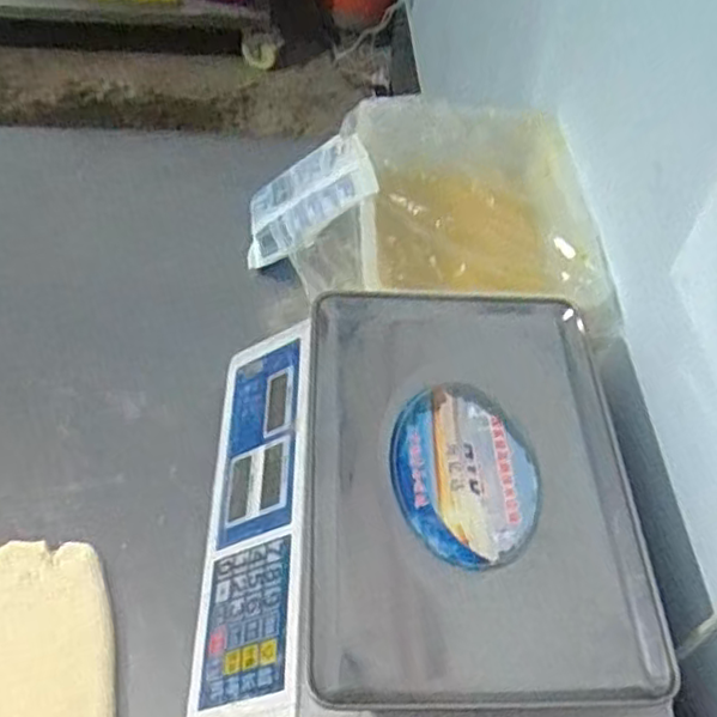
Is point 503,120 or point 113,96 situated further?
point 113,96

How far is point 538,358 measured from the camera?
641 millimetres

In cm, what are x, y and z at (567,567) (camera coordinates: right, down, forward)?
(14.6, 14.6, 53.8)

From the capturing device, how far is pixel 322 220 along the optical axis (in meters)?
0.814

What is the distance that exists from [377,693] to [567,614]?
13.7cm

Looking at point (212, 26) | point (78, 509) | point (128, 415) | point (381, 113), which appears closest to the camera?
point (78, 509)

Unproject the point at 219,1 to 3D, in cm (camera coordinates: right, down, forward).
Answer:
(-43.6, -112.4, 242.9)

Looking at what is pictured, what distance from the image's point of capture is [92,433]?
716mm

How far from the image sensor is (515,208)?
2.596ft

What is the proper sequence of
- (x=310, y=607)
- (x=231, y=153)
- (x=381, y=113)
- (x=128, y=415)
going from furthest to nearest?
(x=231, y=153)
(x=381, y=113)
(x=128, y=415)
(x=310, y=607)

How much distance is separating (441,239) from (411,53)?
1719 millimetres

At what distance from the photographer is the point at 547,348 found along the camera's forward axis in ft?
2.123

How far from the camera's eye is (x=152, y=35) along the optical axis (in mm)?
2459

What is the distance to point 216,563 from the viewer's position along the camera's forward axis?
60.8 centimetres

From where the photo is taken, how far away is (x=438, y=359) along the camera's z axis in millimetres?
641

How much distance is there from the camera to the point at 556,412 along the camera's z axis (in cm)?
61.4

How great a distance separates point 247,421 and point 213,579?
0.459ft

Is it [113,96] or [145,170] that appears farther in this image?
[113,96]

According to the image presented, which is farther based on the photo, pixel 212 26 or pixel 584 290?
pixel 212 26

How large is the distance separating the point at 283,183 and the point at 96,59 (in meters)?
1.910

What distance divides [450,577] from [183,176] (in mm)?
636

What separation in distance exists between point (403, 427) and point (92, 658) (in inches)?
11.04

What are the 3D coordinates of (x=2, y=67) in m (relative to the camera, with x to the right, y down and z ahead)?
(-1.123, -0.921, 2.464)
